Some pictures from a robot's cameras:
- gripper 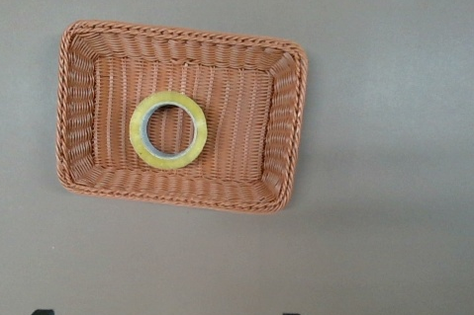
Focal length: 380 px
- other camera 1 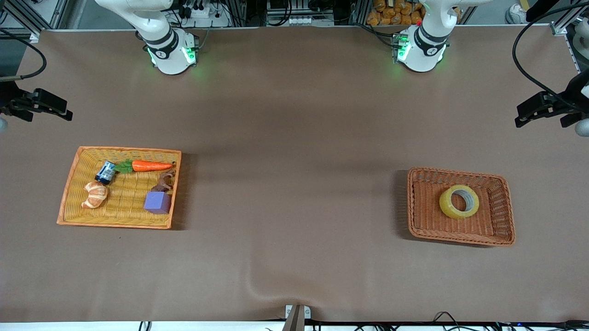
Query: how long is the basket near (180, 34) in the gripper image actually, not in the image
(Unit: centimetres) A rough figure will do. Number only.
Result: 35
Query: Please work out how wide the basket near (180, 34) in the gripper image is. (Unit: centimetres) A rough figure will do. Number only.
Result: 25
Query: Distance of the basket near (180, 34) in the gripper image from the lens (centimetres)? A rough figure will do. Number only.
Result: 54
